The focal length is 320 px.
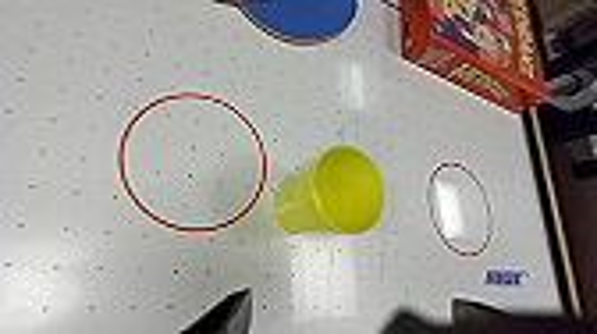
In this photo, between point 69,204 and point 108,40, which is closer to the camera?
point 69,204

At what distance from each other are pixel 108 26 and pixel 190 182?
153 millimetres

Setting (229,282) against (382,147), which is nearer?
(229,282)

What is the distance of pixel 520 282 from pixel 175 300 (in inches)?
17.67

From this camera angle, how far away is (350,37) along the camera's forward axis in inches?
16.53

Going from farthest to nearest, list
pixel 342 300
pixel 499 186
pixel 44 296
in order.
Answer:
pixel 499 186 → pixel 342 300 → pixel 44 296

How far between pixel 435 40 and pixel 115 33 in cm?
37.1

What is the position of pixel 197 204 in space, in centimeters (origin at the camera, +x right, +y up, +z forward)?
(-8.6, -3.2, 27.4)

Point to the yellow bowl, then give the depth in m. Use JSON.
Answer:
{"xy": [332, 190], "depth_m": 0.314}

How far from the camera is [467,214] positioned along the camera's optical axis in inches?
17.11

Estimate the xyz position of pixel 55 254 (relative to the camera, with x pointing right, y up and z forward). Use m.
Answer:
(-0.167, -0.060, 0.221)

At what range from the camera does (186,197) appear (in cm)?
27.2

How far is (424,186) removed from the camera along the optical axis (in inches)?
16.19

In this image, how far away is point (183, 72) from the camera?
300mm

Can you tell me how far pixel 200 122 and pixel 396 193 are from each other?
23.7 cm

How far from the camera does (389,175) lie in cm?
38.8

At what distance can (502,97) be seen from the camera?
1.720 feet

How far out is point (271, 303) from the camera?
0.280 m
